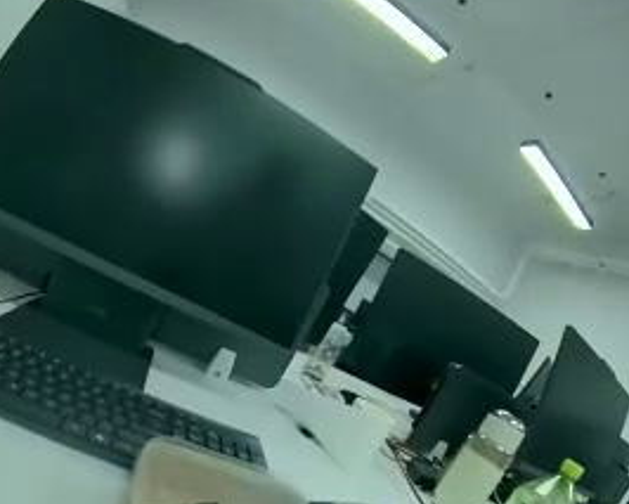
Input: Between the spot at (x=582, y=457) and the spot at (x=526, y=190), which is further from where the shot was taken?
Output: The spot at (x=526, y=190) is further.
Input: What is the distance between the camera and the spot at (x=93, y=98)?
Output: 0.39 metres.
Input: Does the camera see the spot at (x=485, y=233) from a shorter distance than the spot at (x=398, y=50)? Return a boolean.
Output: False
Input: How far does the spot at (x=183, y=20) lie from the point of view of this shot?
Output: Maybe 2.64 metres.
